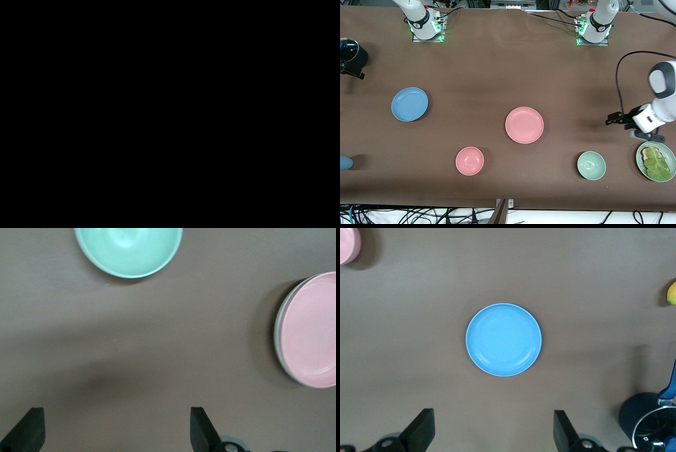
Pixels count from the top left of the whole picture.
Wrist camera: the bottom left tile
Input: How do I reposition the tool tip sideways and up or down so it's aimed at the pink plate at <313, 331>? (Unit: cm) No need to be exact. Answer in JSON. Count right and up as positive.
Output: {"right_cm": 33, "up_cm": 2}
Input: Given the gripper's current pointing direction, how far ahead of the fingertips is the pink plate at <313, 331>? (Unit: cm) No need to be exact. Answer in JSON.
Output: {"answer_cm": 27}
